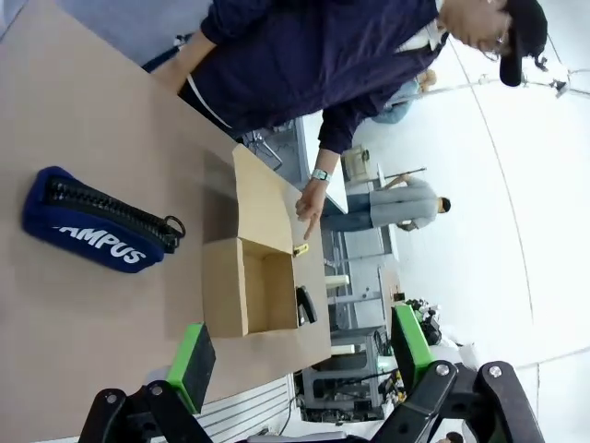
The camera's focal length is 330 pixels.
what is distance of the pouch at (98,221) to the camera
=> About 0.34 meters from the camera.
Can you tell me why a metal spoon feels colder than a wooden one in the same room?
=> Metal conducts heat away from the hand faster than wood does, so it feels colder at the same temperature.
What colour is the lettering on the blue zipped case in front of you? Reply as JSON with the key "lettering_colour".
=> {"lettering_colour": "white"}
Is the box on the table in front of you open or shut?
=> Open
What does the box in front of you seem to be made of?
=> Brown cardboard
